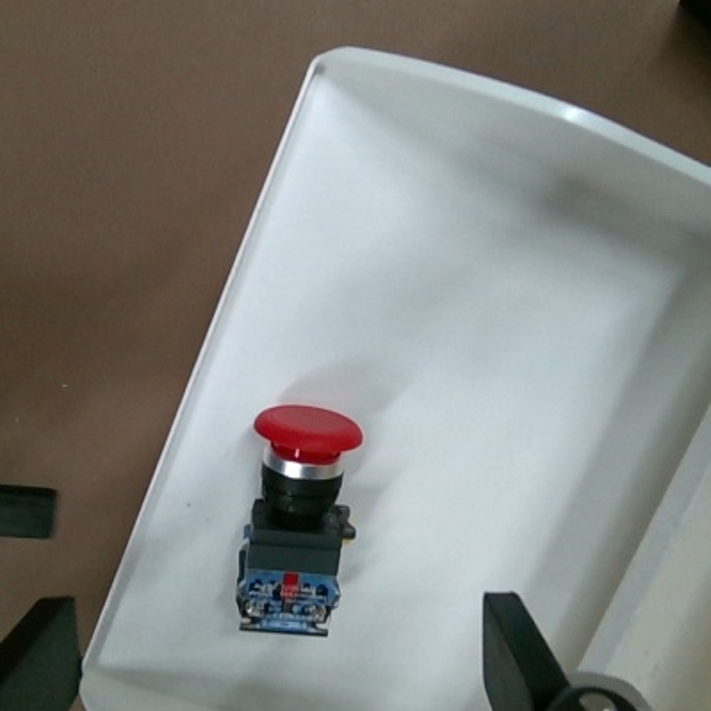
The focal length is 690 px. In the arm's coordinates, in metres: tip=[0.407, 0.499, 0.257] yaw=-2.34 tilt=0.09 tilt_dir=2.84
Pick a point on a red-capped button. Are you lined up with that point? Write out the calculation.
Red-capped button: pixel (307, 433)
Where the gripper would land: (282, 484)
Error right in the picture ≈ 0.009 m
Error up in the picture ≈ 0.018 m
Picture right, in the arm's axes = (cos(yaw), sin(yaw)) = (cos(-2.34), sin(-2.34)) = (-0.696, -0.718)
Picture up, in the arm's axes = (-sin(yaw), cos(yaw)) = (0.718, -0.696)
Move = error right · picture right + error up · picture up = 0.009 · (-0.696, -0.718) + 0.018 · (0.718, -0.696) = (0.007, -0.019) m
Target = tip + move = (0.407, 0.499) + (0.007, -0.019) = (0.414, 0.480) m
Length of the move = √(0.007² + (-0.019)²) = 0.02025 m
Lined up (within 0.02 m)? 0.02025 ≥ 0.02, so no
